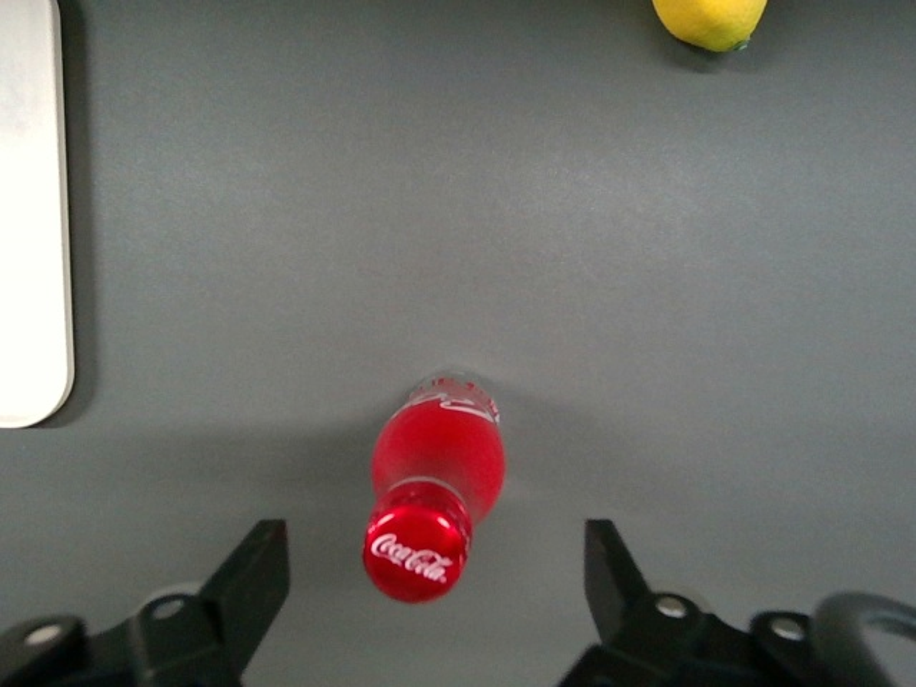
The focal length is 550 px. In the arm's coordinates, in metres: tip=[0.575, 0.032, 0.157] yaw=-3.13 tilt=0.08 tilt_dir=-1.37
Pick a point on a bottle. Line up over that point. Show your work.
Bottle: at (437, 457)
Going straight down, the gripper lands at: (429, 533)
Offset right in the picture ≈ -0.001 m
Offset up in the picture ≈ 0.010 m
Picture right, in the arm's axes = (cos(yaw), sin(yaw)) = (cos(-3.13), sin(-3.13)) = (-1.000, -0.012)
Picture up, in the arm's axes = (-sin(yaw), cos(yaw)) = (0.012, -1.000)
Move = offset right · picture right + offset up · picture up = -0.001 · (-1.000, -0.012) + 0.010 · (0.012, -1.000) = (0.001, -0.010) m
New position = tip + move = (0.575, 0.032) + (0.001, -0.010) = (0.576, 0.022) m
Length of the move = √(0.001² + (-0.010)²) = 0.010 m
Already lined up (within 0.02 m)? 0.010 < 0.02, so yes
